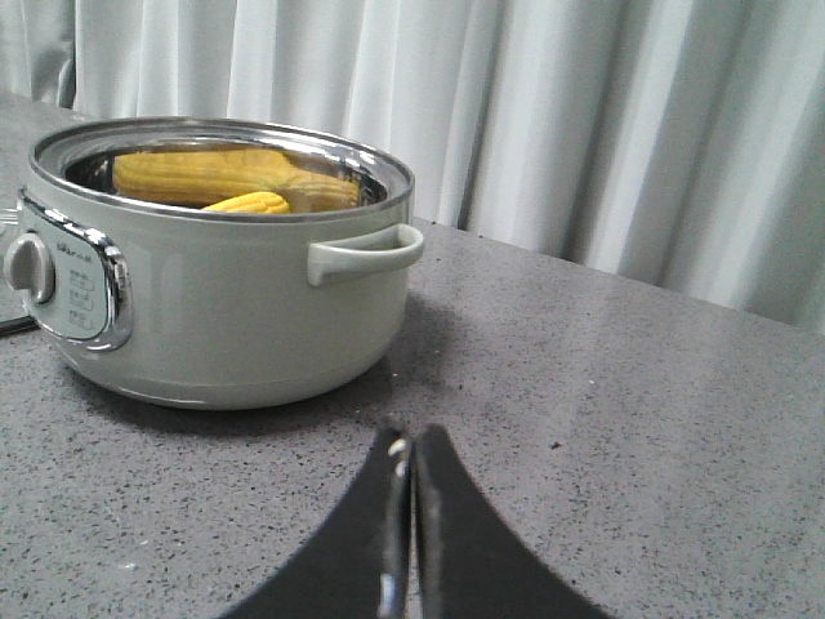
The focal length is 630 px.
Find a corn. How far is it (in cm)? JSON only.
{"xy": [173, 177], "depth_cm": 47.6}
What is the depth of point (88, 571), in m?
0.276
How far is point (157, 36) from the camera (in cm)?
88.0
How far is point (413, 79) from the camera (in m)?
0.731
